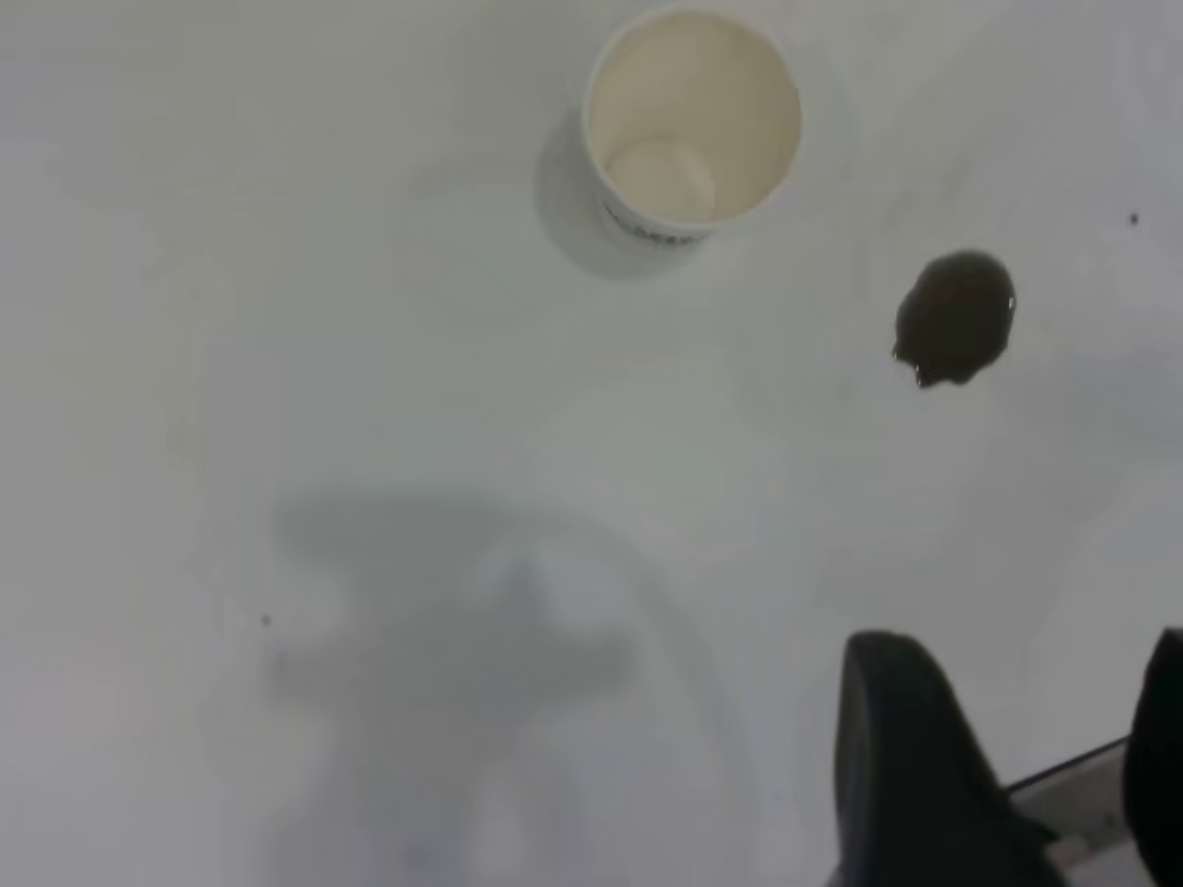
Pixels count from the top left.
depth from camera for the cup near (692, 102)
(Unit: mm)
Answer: I'd estimate 519 mm.
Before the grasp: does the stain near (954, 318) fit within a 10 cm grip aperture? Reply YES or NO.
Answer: YES
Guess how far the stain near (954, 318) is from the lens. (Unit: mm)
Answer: Somewhere near 574 mm.
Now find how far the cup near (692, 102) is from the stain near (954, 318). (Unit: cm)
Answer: Looks like 17.3 cm.
